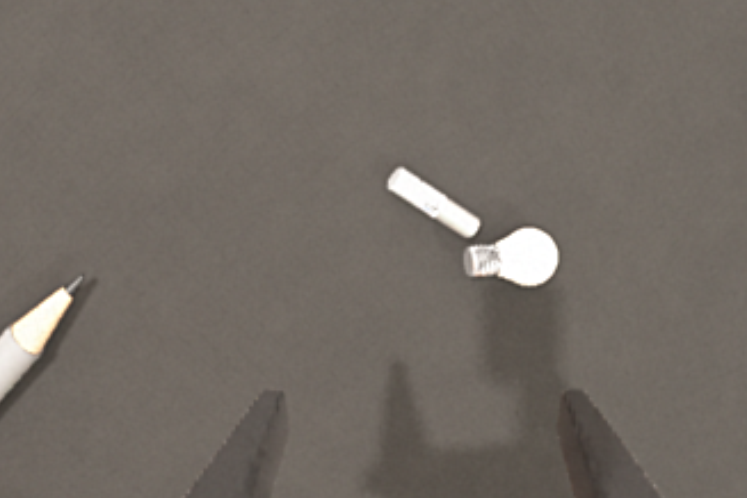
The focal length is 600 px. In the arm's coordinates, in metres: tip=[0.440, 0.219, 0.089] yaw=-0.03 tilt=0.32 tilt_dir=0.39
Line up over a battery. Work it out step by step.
Battery: pixel (432, 202)
Where the gripper would land: (328, 241)
Offset right in the image: about 0.044 m
Offset up in the image: about 0.017 m
Image right, in the arm's axes = (cos(yaw), sin(yaw)) = (cos(-0.03), sin(-0.03)) = (1.000, -0.030)
Image up, in the arm's axes = (-sin(yaw), cos(yaw)) = (0.030, 1.000)
Move = offset right * image right + offset up * image up = 0.044 * (1.000, -0.030) + 0.017 * (0.030, 1.000) = (0.045, 0.016) m
New position = tip + move = (0.440, 0.219) + (0.045, 0.016) = (0.485, 0.235) m
Distance to move = sqrt(0.045^2 + 0.016^2) = 0.048 m
Lined up already (within 0.02 m)? 0.048 >= 0.02, so no
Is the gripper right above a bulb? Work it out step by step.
Bulb: pixel (515, 259)
Where the gripper would land: (328, 241)
Offset right in the image: about 0.079 m
Offset up in the image: about -0.009 m
Image right, in the arm's axes = (cos(yaw), sin(yaw)) = (cos(-0.03), sin(-0.03)) = (1.000, -0.030)
Image up, in the arm's axes = (-sin(yaw), cos(yaw)) = (0.030, 1.000)
Move = offset right * image right + offset up * image up = 0.079 * (1.000, -0.030) + (-0.009) * (0.030, 1.000) = (0.079, -0.011) m
New position = tip + move = (0.440, 0.219) + (0.079, -0.011) = (0.519, 0.208) m
Distance to move = sqrt(0.079^2 + (-0.011)^2) = 0.080 m
Lined up (within 0.02 m)? 0.080 >= 0.02, so no
